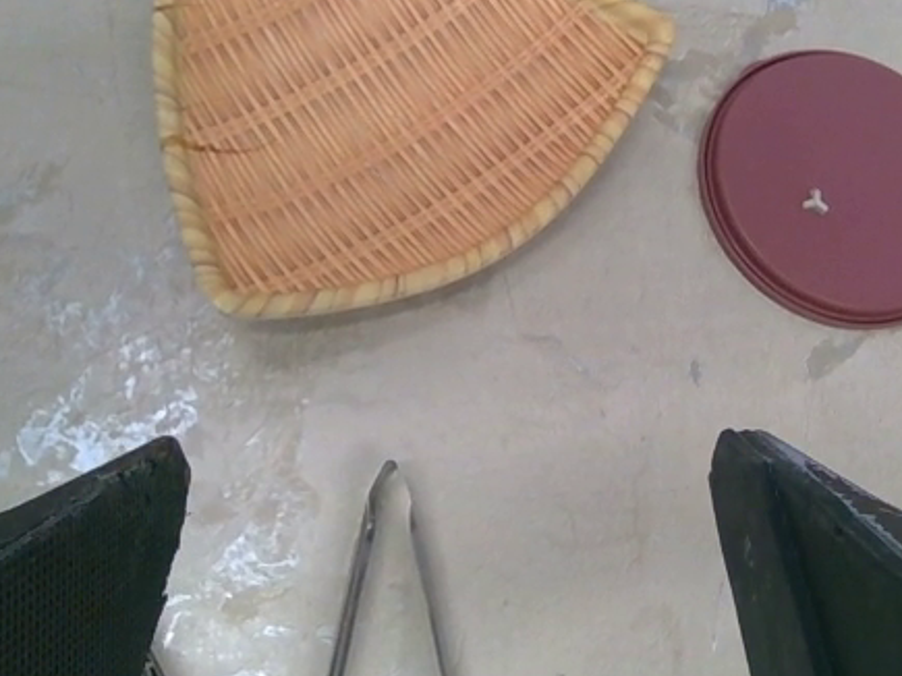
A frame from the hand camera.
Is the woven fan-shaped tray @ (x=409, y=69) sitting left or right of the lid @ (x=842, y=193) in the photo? left
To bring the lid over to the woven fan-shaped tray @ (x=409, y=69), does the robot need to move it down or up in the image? up
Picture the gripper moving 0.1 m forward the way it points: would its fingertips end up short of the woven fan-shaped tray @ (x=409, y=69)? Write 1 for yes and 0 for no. 1
